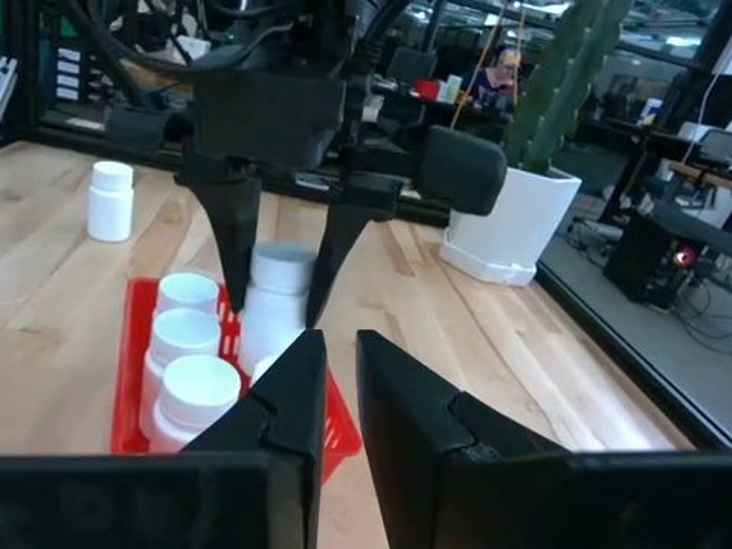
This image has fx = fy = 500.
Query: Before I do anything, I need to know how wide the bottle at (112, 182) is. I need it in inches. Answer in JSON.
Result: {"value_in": 1.7}
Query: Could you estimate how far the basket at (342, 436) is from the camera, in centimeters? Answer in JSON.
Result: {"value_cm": 24.4}
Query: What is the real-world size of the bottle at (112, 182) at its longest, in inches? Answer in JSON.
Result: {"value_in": 3.1}
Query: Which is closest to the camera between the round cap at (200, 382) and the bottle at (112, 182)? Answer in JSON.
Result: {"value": "round cap"}
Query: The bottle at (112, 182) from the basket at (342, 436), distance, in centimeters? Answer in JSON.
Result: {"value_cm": 34.7}
